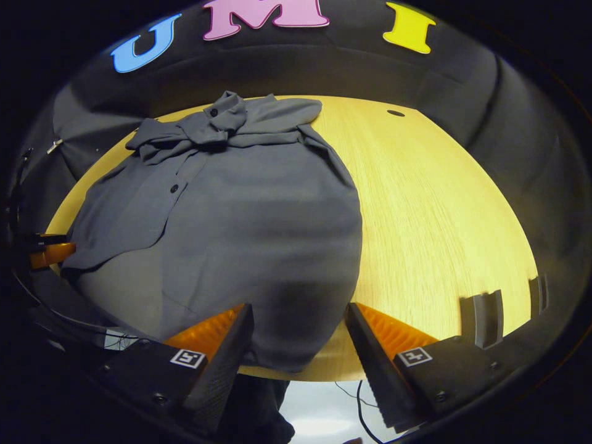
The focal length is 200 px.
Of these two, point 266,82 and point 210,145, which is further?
point 266,82

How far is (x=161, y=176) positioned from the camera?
0.797 ft

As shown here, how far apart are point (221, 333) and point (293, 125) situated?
321mm

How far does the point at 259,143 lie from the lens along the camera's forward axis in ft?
0.901

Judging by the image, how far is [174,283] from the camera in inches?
5.70

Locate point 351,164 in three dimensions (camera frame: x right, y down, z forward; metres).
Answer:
(0.074, -0.087, 0.246)

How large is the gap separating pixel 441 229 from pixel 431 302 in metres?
0.092

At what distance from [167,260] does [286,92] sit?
0.672 m

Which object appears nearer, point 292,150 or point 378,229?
point 378,229

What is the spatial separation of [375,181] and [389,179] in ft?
0.072

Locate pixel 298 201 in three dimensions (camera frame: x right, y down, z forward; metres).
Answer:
(0.003, -0.023, 0.195)

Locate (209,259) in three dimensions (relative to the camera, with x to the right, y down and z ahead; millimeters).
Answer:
(-76, 37, 160)

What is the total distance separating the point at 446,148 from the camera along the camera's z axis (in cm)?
29.4

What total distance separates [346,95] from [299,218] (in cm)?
62.7

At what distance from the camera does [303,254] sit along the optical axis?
0.522 feet

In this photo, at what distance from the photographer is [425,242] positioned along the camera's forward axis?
163 mm

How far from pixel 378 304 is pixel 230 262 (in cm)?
12.6

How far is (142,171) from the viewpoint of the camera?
0.265 metres

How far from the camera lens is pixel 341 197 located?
19.5 cm

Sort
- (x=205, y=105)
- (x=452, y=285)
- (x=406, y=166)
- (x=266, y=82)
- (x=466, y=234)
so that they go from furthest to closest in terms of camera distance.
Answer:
1. (x=205, y=105)
2. (x=266, y=82)
3. (x=406, y=166)
4. (x=466, y=234)
5. (x=452, y=285)

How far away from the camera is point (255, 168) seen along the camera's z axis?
9.30 inches

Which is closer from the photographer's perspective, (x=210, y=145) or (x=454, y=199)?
(x=454, y=199)

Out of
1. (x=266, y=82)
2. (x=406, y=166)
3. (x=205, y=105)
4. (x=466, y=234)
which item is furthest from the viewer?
(x=205, y=105)
